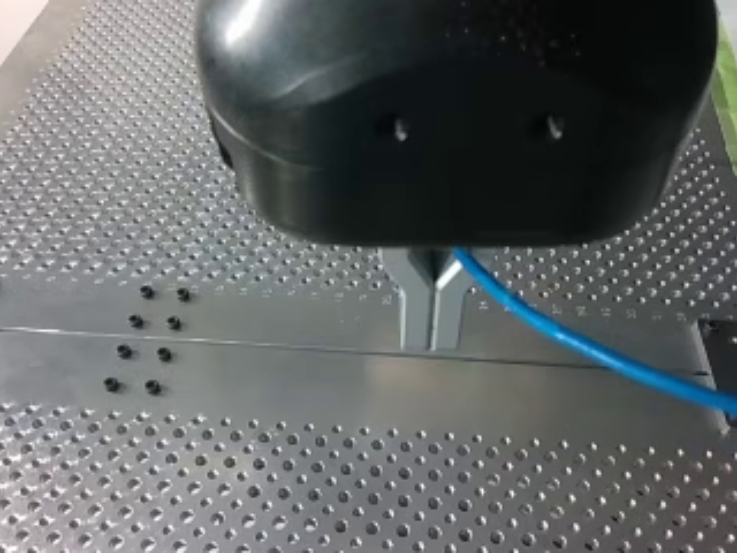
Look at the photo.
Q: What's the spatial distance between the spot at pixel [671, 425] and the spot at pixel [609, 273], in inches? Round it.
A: 6 inches
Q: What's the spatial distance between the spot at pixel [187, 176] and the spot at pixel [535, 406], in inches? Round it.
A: 15 inches
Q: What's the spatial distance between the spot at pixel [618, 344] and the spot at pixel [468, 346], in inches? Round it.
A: 5 inches
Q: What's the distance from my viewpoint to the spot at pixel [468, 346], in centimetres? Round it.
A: 54 centimetres
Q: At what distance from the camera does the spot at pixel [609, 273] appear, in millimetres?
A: 599 millimetres
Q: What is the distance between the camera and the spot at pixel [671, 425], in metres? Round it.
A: 0.50 metres
